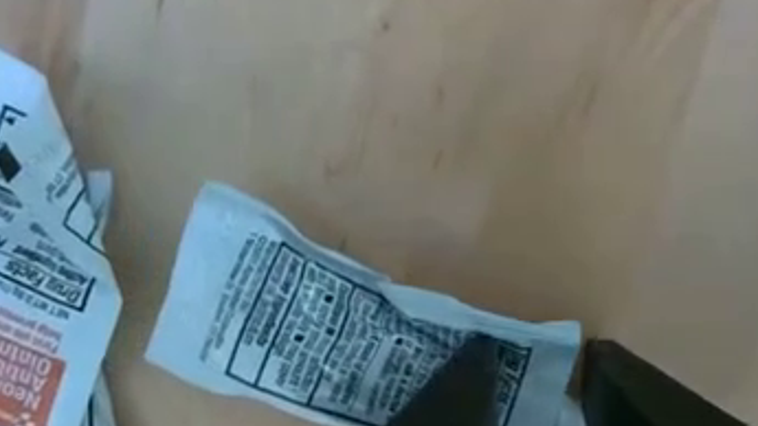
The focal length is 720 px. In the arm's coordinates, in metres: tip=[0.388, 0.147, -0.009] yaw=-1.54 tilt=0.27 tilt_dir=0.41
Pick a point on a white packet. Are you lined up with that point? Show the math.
White packet: at (306, 330)
Going straight down, the gripper lands at: (558, 380)
Error right in the image ≈ -0.037 m
Error up in the image ≈ 0.008 m
Image right, in the arm's axes = (cos(yaw), sin(yaw)) = (cos(-1.54), sin(-1.54)) = (0.031, -1.000)
Image up, in the arm's axes = (-sin(yaw), cos(yaw)) = (1.000, 0.031)
Move = error right × image right + error up × image up = -0.037 × (0.031, -1.000) + 0.008 × (1.000, 0.031) = (0.007, 0.037) m
New position = tip + move = (0.388, 0.147) + (0.007, 0.037) = (0.395, 0.184) m
Length of the move = √(0.007² + 0.037²) = 0.038 m
Lined up (within 0.02 m)? 0.038 ≥ 0.02, so no
